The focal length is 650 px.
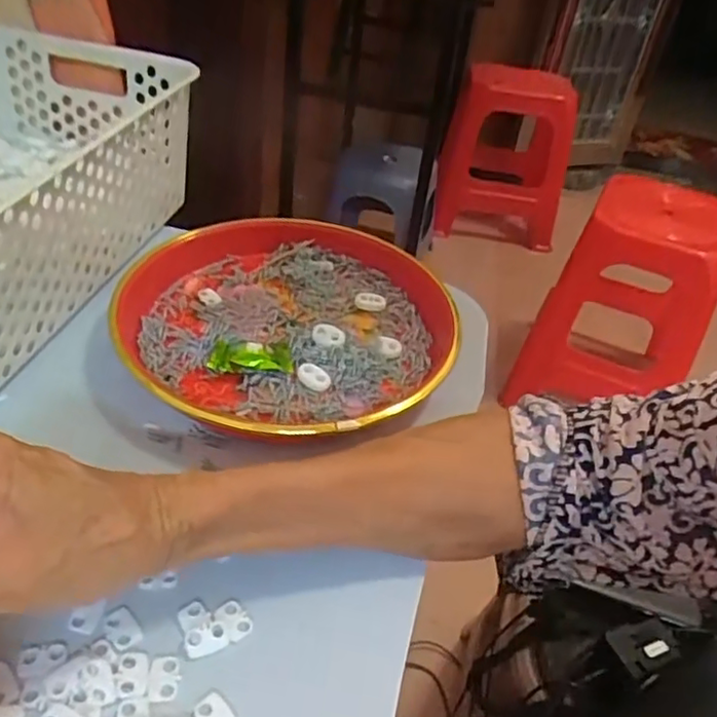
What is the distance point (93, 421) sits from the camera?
373 mm

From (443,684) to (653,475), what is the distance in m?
0.853

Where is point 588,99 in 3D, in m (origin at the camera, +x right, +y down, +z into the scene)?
(0.837, -0.946, 2.377)

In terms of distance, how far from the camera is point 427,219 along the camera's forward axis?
2343mm

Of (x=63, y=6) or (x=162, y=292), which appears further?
(x=63, y=6)

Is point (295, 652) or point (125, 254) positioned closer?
point (295, 652)

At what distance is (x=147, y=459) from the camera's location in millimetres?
359

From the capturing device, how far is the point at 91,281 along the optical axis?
45.4cm

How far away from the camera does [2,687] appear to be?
0.260m

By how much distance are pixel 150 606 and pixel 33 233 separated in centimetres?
21.4

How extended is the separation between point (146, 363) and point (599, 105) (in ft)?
8.392

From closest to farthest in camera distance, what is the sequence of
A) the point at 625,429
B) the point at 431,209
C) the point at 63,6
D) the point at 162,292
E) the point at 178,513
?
1. the point at 178,513
2. the point at 625,429
3. the point at 162,292
4. the point at 63,6
5. the point at 431,209

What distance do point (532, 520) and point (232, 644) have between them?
15.0 cm

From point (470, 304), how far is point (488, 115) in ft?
5.829

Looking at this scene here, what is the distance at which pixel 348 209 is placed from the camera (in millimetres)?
2116

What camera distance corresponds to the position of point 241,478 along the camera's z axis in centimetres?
27.9

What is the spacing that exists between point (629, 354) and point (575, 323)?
232mm

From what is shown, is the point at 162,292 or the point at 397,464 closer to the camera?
the point at 397,464

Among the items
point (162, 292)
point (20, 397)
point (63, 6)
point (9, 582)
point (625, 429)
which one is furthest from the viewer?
point (63, 6)

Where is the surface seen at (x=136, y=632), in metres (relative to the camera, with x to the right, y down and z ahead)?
(-0.097, 0.119, 0.283)

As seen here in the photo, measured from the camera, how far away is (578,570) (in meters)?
0.346

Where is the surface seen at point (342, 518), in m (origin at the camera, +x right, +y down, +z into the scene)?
(-0.007, 0.072, 0.293)

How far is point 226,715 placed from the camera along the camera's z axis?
0.261m
